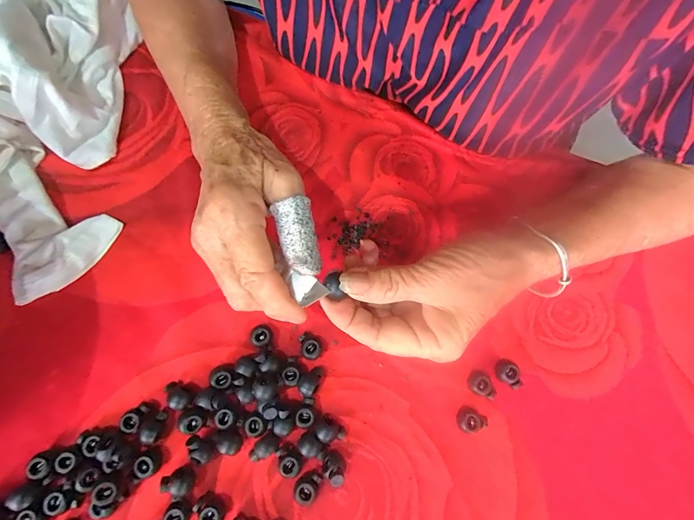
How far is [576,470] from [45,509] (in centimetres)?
33.2

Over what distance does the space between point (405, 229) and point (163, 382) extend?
8.14 inches

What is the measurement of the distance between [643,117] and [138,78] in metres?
0.39

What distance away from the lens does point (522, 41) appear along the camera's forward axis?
196mm

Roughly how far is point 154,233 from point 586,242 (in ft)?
0.98

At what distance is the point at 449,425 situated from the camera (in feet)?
0.75

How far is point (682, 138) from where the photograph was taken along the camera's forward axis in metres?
0.21

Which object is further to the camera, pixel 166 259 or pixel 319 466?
pixel 166 259

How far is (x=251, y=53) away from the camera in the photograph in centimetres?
29.2

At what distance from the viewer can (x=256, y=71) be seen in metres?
0.29

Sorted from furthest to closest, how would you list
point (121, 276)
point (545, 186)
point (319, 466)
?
point (545, 186), point (121, 276), point (319, 466)

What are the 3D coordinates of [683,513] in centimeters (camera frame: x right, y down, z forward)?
(22.1, 16.7, 21.8)

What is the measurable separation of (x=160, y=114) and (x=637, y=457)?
1.442 feet

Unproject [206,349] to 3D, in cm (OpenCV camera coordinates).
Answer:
(-9.8, 6.3, 23.1)

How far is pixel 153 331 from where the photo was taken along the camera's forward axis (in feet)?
0.76

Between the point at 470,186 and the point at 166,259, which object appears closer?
the point at 166,259

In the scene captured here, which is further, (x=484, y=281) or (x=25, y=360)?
(x=25, y=360)

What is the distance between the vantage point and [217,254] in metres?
0.19

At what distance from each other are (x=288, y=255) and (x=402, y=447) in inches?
6.00

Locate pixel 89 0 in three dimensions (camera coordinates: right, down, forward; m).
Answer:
(-0.199, -0.201, 0.257)

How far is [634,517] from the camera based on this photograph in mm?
218

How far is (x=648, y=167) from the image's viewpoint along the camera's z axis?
22.9 cm

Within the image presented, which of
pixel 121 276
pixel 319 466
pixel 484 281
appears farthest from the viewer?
pixel 121 276
